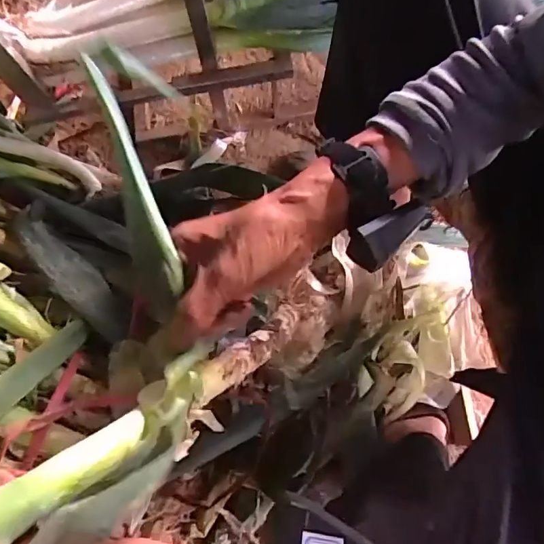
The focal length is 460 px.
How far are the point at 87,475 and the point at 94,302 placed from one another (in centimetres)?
42.3

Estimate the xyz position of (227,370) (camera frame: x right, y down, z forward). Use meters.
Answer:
(-0.034, 0.072, 0.383)

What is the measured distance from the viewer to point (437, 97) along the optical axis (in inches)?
13.55

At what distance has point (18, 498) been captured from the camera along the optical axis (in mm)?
269

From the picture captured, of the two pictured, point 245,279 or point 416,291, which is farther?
point 416,291

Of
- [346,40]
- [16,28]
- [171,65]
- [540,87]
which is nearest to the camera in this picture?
[540,87]

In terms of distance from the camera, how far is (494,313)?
54.9 cm

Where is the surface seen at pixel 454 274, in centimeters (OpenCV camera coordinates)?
(29.1, -0.2, 73.3)

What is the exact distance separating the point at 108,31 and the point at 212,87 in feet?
0.56

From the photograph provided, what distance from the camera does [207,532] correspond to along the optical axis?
699 mm

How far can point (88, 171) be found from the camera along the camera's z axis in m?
0.78

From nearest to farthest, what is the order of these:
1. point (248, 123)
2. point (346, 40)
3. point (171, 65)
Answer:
point (346, 40) → point (171, 65) → point (248, 123)

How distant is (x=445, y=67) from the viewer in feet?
1.15

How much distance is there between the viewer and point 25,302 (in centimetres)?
66.3

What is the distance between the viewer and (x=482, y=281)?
55.1 centimetres

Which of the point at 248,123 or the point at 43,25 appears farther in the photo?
the point at 248,123

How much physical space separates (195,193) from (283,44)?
12.06 inches

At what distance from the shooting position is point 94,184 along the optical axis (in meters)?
0.79

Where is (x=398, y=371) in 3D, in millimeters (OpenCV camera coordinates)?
(186, 136, 702)

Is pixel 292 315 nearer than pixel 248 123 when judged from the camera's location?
Yes

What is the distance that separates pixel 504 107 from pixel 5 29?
0.64m

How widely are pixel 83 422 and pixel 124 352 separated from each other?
0.318 feet

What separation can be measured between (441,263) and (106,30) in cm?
62.7
